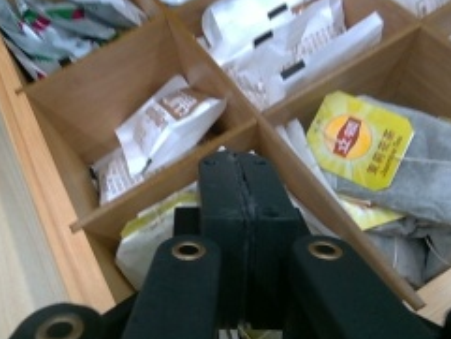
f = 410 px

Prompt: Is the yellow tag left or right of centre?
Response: right

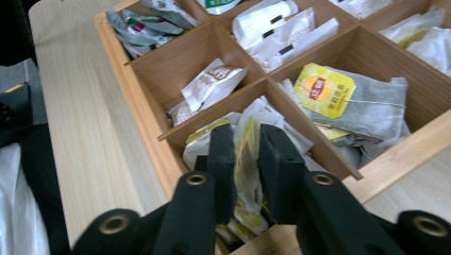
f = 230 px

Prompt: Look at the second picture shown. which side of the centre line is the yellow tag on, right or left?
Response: right

